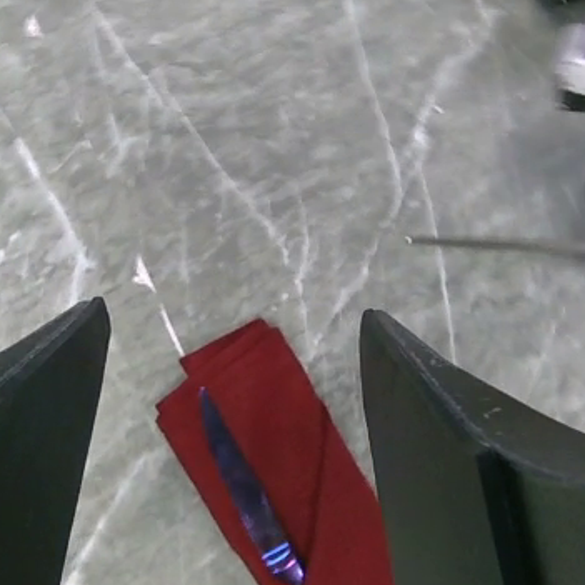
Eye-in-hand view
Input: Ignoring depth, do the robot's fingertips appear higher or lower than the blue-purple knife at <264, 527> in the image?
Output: higher
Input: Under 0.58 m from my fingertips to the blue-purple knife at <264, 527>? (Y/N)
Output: Y
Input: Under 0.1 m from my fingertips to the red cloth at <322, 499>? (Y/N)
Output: N
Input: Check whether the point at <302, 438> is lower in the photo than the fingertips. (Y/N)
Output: Y
